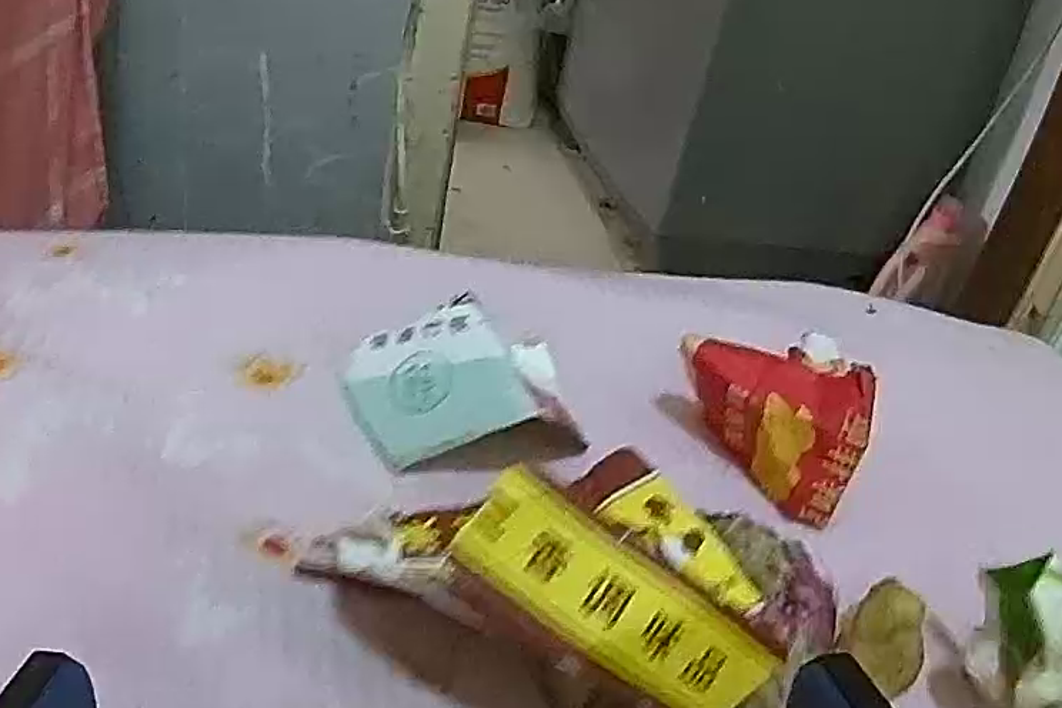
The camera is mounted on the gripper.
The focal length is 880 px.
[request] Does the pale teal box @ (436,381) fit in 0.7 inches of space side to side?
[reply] Nope
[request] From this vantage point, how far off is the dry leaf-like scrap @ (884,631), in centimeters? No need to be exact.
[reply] 16 centimeters
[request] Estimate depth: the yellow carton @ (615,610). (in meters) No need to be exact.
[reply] 0.13 meters
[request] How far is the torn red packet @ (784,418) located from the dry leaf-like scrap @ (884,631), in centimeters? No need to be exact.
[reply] 5 centimeters
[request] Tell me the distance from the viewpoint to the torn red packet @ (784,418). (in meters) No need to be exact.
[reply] 0.19 meters
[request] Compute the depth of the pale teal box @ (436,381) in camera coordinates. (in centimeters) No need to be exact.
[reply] 19 centimeters
